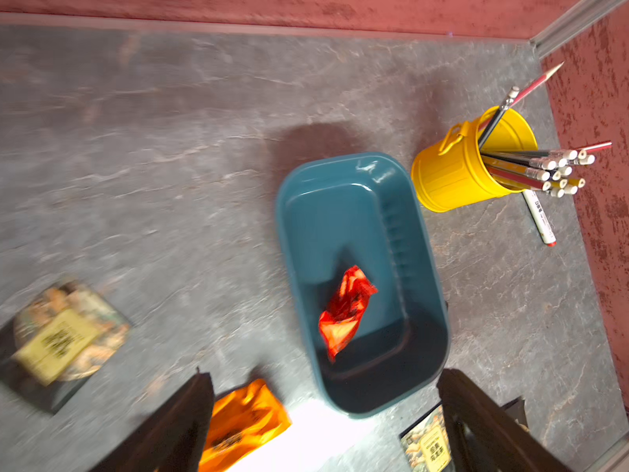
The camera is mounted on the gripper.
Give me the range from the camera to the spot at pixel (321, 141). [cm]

34.4 cm

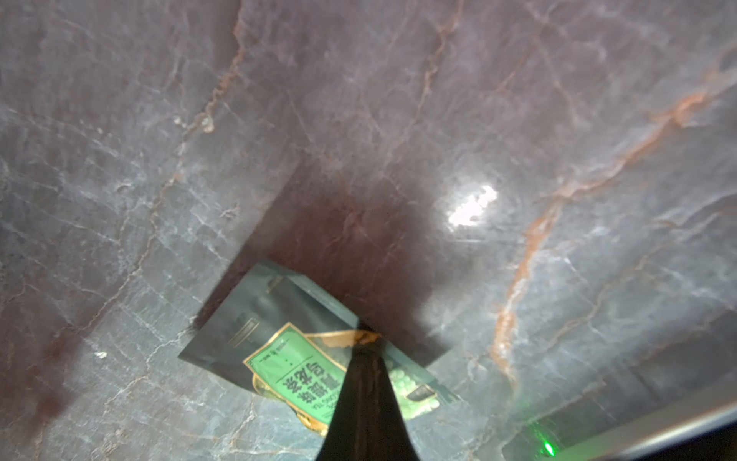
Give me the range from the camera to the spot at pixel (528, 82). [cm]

7.7 cm

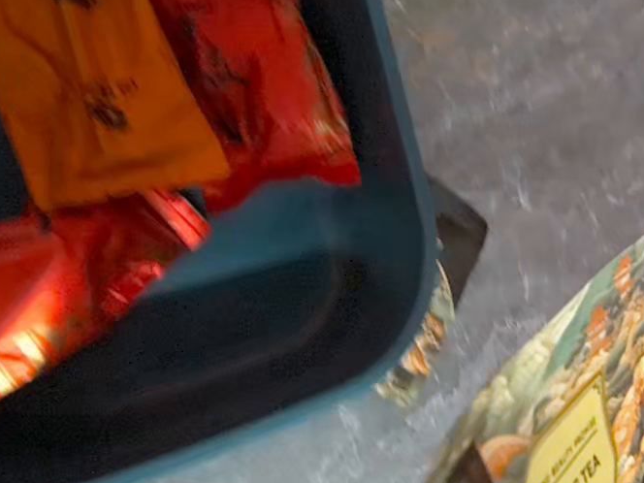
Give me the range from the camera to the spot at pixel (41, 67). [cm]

23.7 cm

